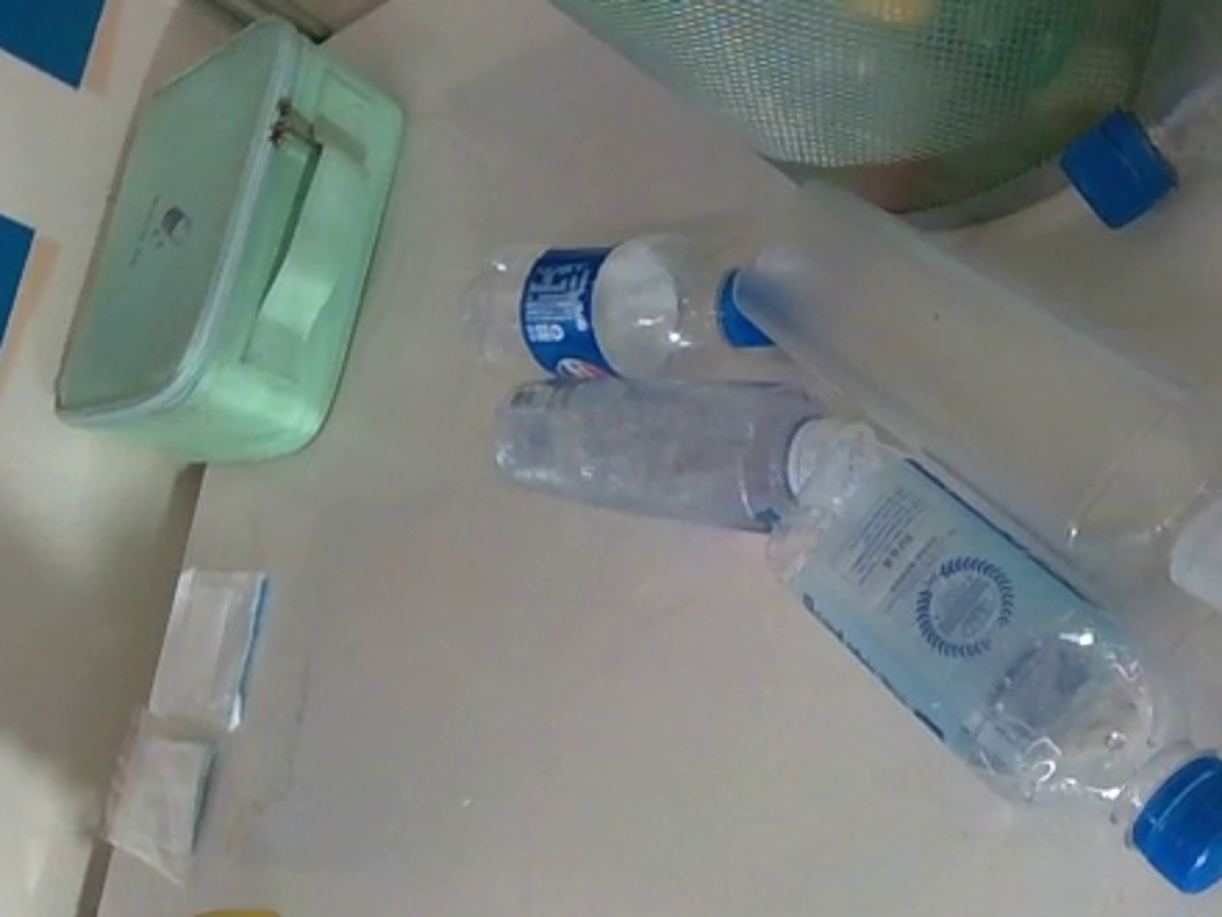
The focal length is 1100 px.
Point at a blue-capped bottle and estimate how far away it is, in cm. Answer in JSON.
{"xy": [990, 648], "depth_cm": 29.2}
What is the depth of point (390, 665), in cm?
56.7
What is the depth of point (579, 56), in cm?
59.7
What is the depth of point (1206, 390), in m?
0.328
